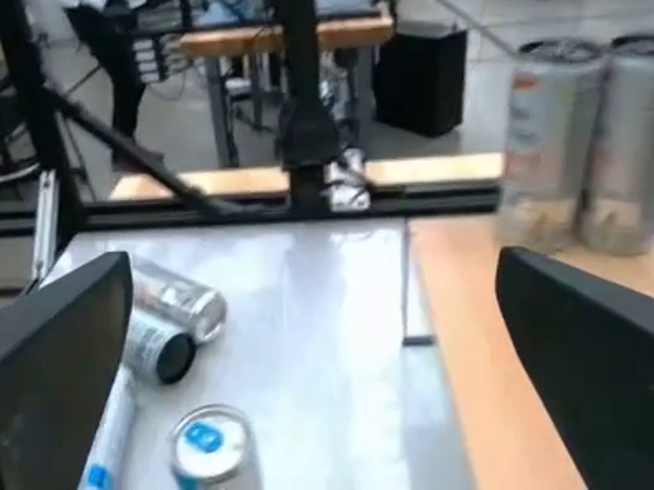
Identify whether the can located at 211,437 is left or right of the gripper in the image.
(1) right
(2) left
2

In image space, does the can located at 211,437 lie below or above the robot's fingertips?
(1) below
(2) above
1

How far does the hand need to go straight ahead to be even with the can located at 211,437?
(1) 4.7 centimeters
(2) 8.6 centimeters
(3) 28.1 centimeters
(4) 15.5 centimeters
4

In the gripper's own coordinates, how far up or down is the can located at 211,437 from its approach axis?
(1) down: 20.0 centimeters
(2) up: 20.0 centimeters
1

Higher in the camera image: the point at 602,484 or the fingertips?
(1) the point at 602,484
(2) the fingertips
2

